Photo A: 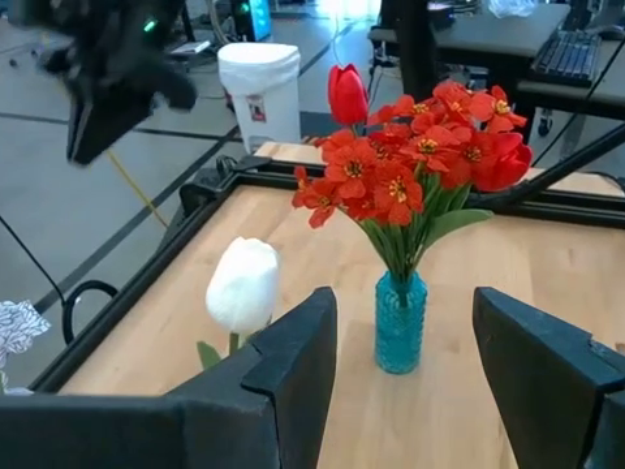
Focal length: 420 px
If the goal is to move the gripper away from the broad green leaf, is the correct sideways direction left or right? left
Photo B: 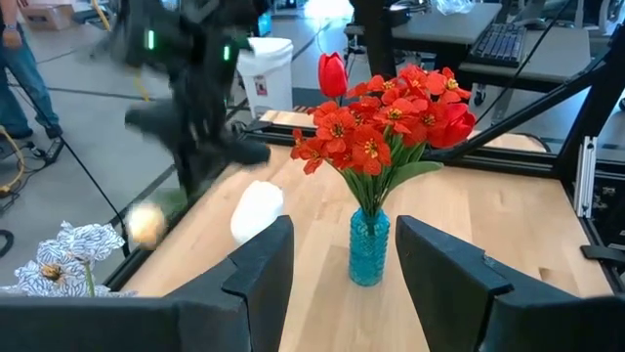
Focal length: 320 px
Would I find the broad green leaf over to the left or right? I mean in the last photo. right
